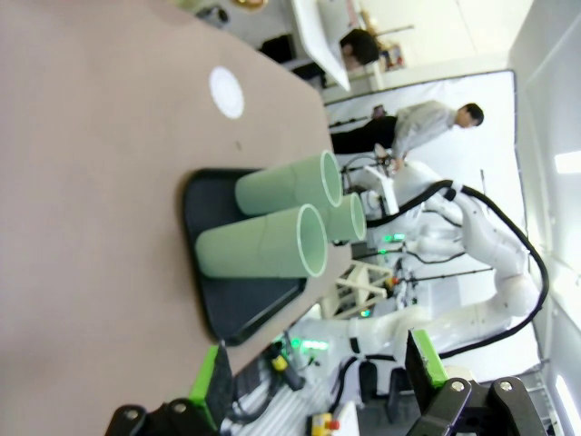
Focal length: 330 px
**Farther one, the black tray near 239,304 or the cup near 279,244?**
the black tray

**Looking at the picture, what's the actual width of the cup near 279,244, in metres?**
0.073 m

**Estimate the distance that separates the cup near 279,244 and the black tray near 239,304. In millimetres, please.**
187 mm

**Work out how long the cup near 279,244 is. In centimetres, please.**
17.1 cm

